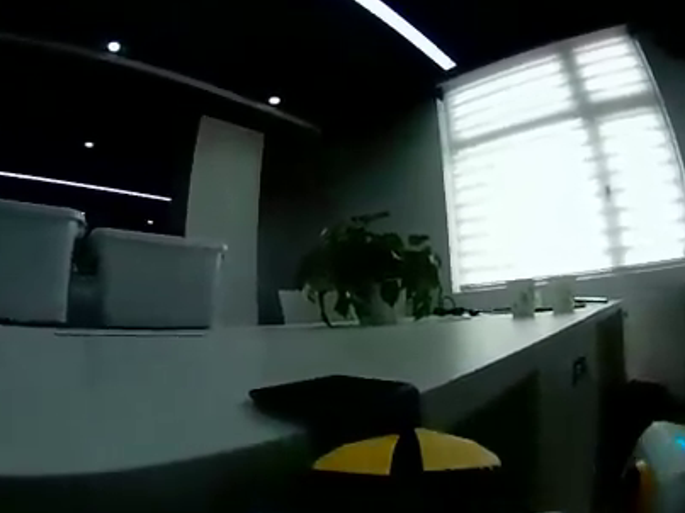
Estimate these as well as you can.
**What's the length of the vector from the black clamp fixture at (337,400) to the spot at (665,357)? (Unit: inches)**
about 88.7 inches

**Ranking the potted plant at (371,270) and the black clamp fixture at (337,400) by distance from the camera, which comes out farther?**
the potted plant

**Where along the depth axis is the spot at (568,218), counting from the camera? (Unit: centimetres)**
about 197.8 centimetres

